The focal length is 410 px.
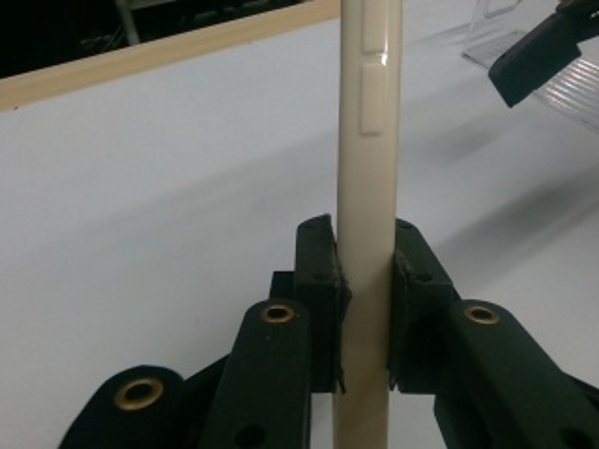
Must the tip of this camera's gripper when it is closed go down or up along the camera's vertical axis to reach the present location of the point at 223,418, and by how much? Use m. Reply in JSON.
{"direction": "down", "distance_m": 0.017}

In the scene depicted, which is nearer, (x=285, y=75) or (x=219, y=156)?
(x=219, y=156)

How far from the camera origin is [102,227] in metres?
0.24

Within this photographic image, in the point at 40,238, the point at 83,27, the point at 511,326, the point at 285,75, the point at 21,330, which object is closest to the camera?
the point at 511,326

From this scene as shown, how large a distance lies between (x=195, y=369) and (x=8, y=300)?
0.351 ft

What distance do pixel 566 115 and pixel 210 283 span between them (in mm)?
297

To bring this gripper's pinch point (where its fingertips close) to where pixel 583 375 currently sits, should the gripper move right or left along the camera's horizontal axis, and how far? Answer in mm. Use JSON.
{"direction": "right", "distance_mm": 116}

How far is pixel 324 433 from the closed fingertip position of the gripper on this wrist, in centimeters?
9.6

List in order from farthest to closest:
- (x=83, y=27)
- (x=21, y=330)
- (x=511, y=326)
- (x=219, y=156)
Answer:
(x=83, y=27)
(x=219, y=156)
(x=21, y=330)
(x=511, y=326)

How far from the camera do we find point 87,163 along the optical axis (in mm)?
278

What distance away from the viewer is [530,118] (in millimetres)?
306

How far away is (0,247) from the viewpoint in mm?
233

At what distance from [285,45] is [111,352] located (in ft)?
1.00

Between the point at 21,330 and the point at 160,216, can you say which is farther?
the point at 160,216

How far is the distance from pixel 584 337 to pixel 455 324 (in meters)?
0.17

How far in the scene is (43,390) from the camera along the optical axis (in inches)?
7.16

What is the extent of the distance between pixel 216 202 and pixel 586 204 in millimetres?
234

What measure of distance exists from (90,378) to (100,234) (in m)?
0.09

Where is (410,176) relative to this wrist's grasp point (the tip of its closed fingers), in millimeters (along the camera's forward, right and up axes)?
(153, 59, 39)

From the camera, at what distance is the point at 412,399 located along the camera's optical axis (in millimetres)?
175

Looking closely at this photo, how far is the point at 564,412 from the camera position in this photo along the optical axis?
0.05 m

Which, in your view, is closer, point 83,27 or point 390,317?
point 390,317

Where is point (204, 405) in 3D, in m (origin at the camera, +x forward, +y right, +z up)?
(0.065, -0.015, -0.029)

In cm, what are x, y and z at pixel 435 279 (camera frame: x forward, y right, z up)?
(7.6, 2.6, -1.1)

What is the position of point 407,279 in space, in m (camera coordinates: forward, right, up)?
(0.078, 0.021, -0.011)

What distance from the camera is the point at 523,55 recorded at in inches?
7.53

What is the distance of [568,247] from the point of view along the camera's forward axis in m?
0.23
